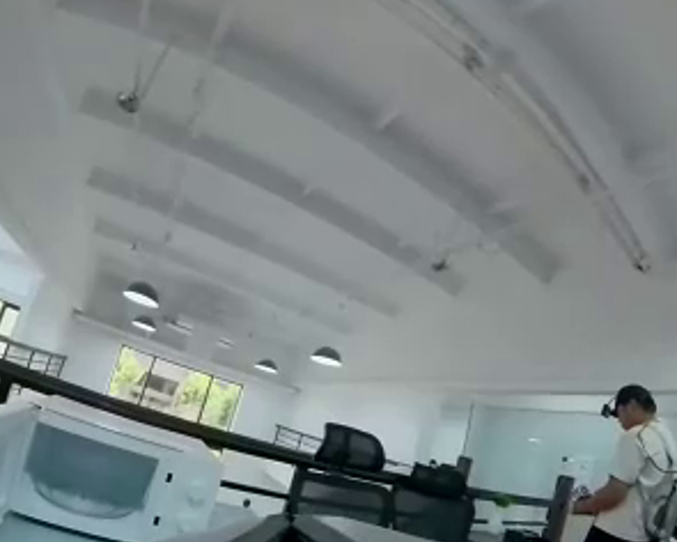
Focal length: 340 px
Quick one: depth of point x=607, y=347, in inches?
Depth: 162.7 inches.

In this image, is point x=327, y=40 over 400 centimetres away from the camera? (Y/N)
N.

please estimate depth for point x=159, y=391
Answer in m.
Maybe 4.853 metres.

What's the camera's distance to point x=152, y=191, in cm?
Roughly 447.4 centimetres from the viewpoint.

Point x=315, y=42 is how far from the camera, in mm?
Around 2548 millimetres.

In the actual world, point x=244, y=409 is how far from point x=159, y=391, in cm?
Roughly 146.1 centimetres.

